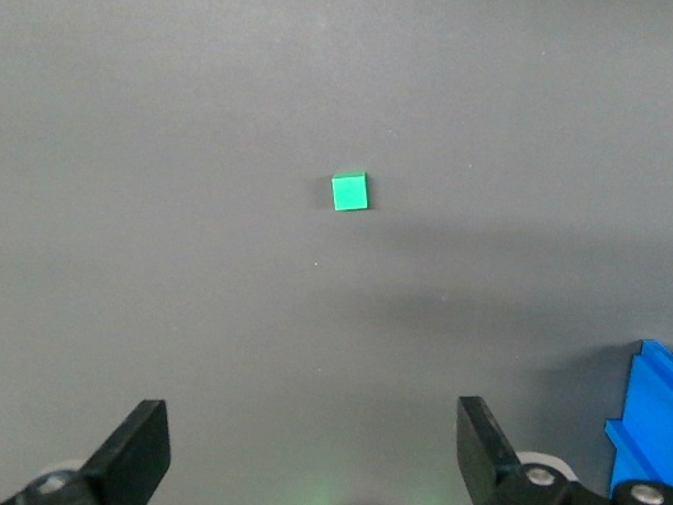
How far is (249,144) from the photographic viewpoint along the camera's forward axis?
0.564m

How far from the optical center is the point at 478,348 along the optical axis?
615 mm

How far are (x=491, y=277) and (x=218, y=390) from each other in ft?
1.264

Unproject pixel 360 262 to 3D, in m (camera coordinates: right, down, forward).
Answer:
(0.029, 0.011, 0.595)

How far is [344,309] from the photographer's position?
0.615 m

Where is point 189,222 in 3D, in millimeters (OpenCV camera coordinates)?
(-177, -36, 599)

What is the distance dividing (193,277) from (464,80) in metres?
0.395

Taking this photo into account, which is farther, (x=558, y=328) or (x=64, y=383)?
(x=64, y=383)

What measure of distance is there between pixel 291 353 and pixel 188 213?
0.719 feet

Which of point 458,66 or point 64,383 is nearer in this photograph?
point 458,66

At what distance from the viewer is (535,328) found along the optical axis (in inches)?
23.62

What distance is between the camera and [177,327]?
0.644 metres

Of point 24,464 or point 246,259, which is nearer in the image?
point 246,259

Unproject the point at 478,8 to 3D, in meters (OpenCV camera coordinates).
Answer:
(0.147, -0.251, 0.499)

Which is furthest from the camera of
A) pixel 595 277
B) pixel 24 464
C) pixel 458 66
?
pixel 24 464

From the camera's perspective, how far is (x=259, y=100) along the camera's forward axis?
0.548m

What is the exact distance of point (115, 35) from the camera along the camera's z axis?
1.772 ft

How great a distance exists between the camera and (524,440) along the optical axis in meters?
0.650

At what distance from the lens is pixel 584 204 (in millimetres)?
549

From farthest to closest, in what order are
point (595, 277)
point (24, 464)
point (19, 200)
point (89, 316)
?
point (24, 464) → point (89, 316) → point (19, 200) → point (595, 277)

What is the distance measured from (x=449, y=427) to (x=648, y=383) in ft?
0.799

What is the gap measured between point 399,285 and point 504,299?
0.416 feet

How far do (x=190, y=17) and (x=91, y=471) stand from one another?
1.709 ft
